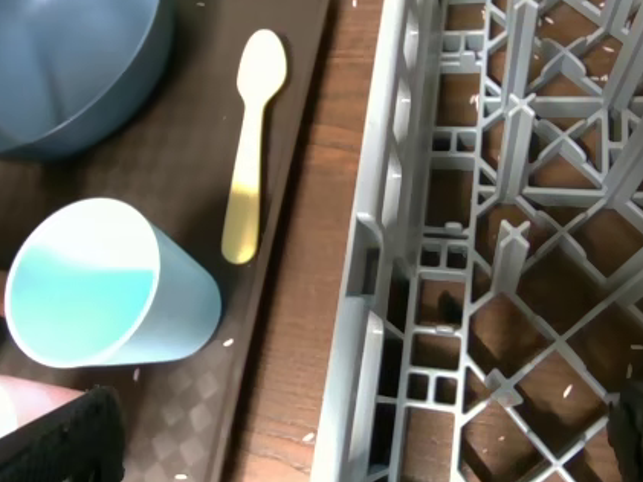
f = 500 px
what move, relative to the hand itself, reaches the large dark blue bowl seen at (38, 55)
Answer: 25.4 cm to the left; 4.7 cm up; 34.0 cm forward.
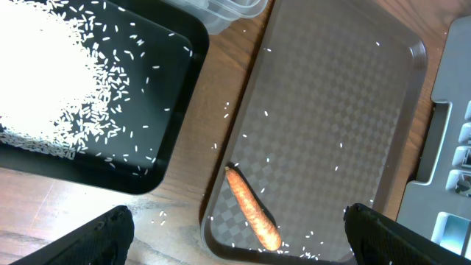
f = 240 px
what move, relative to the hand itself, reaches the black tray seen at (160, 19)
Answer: 8.1 cm to the left; 6.9 cm up; 21.0 cm forward.
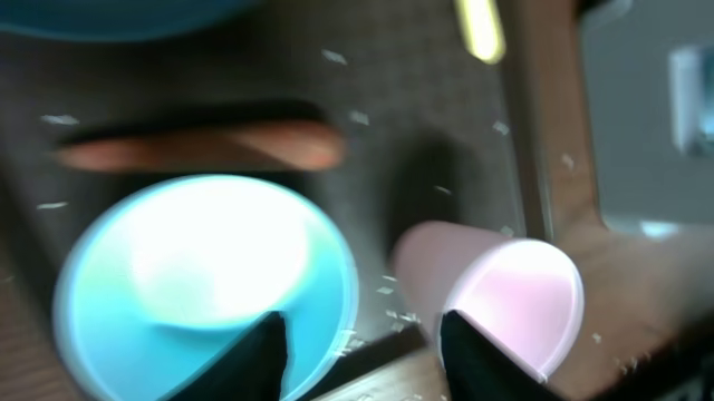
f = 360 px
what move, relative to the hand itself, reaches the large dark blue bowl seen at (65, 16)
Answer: 11.6 cm to the left; 7.6 cm up; 8.9 cm forward.
